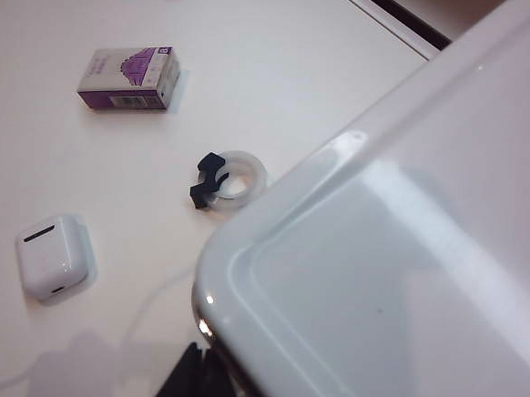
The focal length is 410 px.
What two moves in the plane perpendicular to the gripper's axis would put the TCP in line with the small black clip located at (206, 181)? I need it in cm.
2.1 centimetres left, 5.8 centimetres down
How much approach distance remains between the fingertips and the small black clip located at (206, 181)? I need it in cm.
Approximately 19.0 centimetres
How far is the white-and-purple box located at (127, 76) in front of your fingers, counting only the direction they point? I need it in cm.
Approximately 29.0 centimetres
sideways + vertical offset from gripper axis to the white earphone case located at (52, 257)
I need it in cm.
11.9 centimetres left, 9.2 centimetres down
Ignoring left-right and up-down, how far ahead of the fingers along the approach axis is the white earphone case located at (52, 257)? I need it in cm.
Approximately 14.8 centimetres
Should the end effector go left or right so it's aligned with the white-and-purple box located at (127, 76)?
Left
